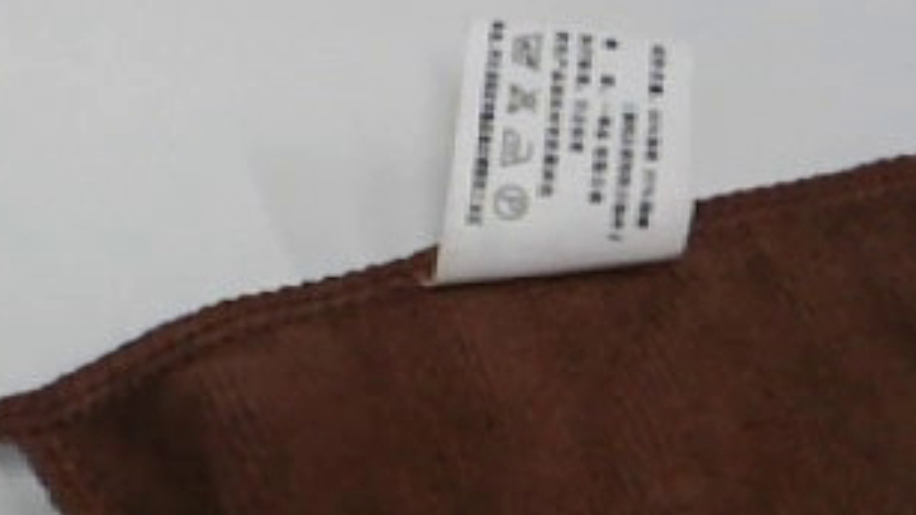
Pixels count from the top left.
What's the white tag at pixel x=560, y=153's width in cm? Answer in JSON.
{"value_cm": 2.6}
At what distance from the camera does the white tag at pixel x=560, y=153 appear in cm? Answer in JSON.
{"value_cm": 16.2}
